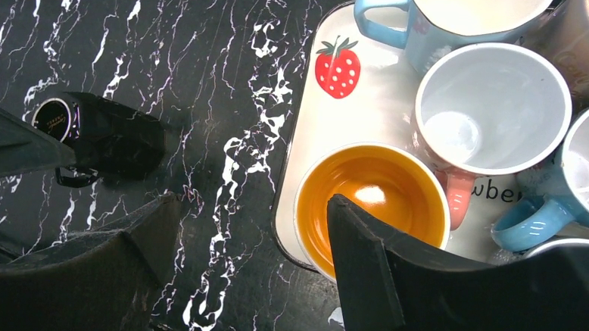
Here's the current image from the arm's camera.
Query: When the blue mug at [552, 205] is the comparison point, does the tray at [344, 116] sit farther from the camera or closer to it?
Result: Farther.
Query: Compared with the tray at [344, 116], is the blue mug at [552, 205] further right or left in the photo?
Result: Right.
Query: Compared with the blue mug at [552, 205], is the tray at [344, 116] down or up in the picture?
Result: Up.
